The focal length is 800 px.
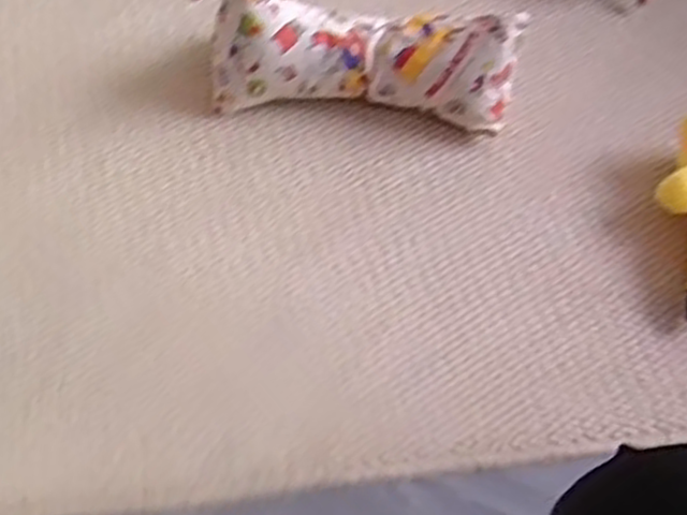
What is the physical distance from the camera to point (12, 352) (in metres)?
0.71

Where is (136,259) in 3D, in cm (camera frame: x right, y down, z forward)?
(-20.4, 0.2, 76.9)

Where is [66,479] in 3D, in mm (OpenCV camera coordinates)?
(-244, 196, 666)

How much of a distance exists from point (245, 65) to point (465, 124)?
24.6 centimetres

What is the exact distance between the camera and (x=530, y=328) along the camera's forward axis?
0.82 metres

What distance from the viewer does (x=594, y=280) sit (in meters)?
0.86

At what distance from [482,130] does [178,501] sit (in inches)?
20.35

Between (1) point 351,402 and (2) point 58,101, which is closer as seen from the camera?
(1) point 351,402

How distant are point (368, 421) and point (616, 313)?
0.947ft

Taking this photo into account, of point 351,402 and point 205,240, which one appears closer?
point 351,402

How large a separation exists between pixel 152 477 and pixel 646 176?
631 mm

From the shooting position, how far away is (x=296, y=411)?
2.265 feet

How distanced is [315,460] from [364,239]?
0.26m

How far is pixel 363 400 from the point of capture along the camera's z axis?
728 mm

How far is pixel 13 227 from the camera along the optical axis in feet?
2.51

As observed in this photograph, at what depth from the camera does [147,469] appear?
682 millimetres

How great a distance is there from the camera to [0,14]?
3.100 ft

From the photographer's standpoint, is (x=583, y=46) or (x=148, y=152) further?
(x=583, y=46)

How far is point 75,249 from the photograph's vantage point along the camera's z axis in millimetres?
756

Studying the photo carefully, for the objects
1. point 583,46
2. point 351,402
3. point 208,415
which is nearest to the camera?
point 208,415

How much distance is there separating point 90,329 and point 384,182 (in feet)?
1.18

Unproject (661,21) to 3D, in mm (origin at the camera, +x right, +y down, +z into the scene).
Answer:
(384, -289, 1117)

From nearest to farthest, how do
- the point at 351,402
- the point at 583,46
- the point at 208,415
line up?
1. the point at 208,415
2. the point at 351,402
3. the point at 583,46
